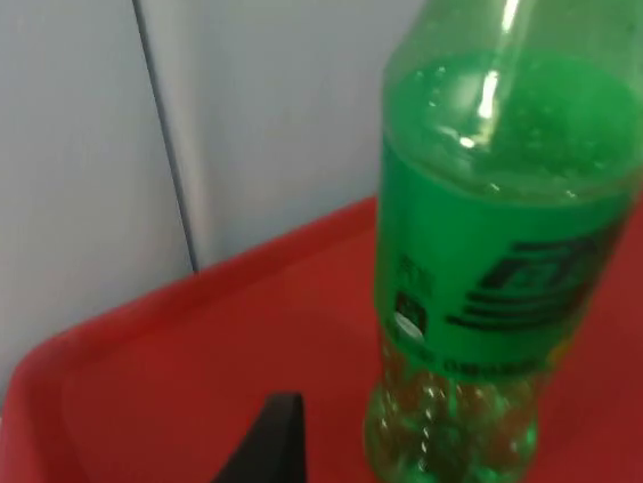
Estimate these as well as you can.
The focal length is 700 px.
- Tell me how far it is between the spot at pixel column 289, row 217 and the spot at pixel column 184, row 110.
1. 19 centimeters
2. 9 centimeters
- 2. 9 centimeters
- Tell me how far it is between the spot at pixel column 439, row 324 and the spot at pixel column 317, row 199.
1. 20 centimeters
2. 11 centimeters
3. 38 centimeters
- 1. 20 centimeters
- Tell me how far it is between the spot at pixel column 342, row 238 and the spot at pixel column 9, row 53.
1. 18 centimeters
2. 13 centimeters
- 1. 18 centimeters
- Checking: how far is the spot at pixel column 9, row 53 from my camera right now?
1. 11 centimeters
2. 46 centimeters
3. 23 centimeters
4. 92 centimeters
- 3. 23 centimeters
- Does the spot at pixel column 342, row 183 lie farther from the camera than the spot at pixel column 184, row 110?
1. Yes
2. No
- 1. Yes
- 35 centimeters — is the spot at pixel column 439, row 324 closer than that to the camera?
1. No
2. Yes
- 2. Yes
